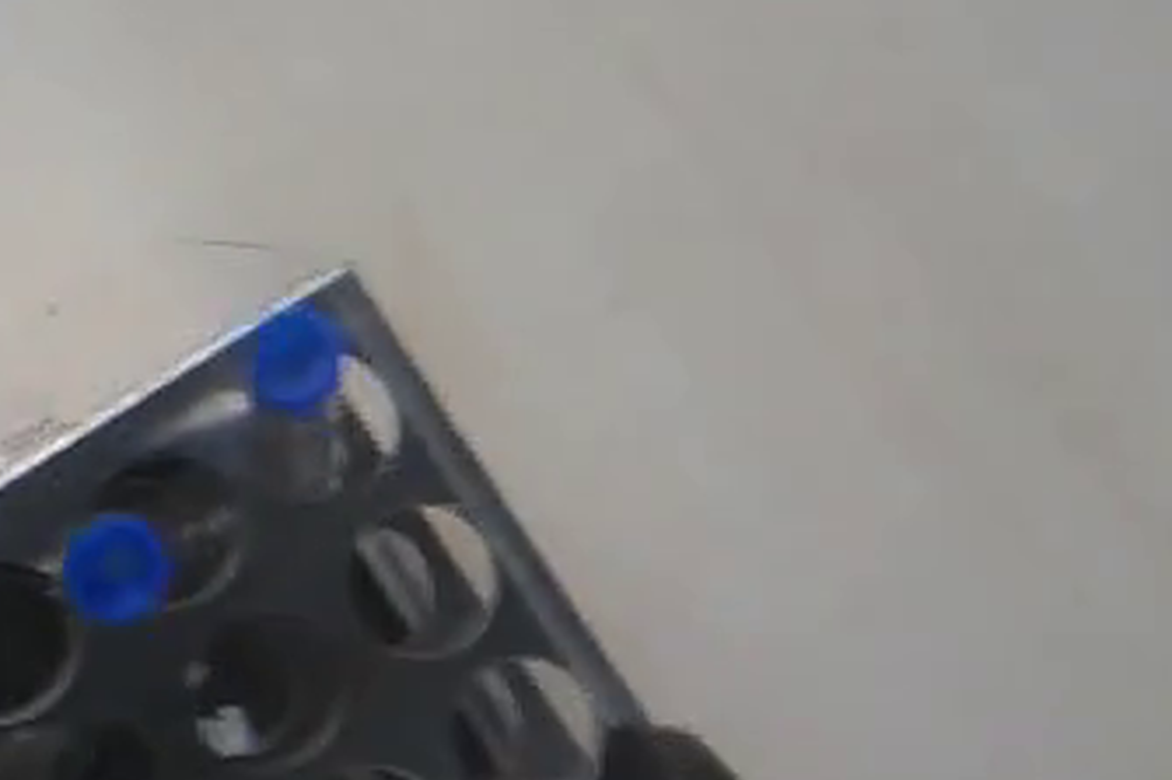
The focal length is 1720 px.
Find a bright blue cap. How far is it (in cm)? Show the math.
Location: (117, 568)
Opposite edges: (117, 515), (117, 624)
Span in the image = 624 - 515 = 109 px
True span ≈ 1.2 cm
Distance = focal length * true span / span in the image = 1720 * 1.2 / 109 = 18.9 cm
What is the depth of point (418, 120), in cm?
33.5
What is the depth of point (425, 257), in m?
0.331
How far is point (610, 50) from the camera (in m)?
0.345
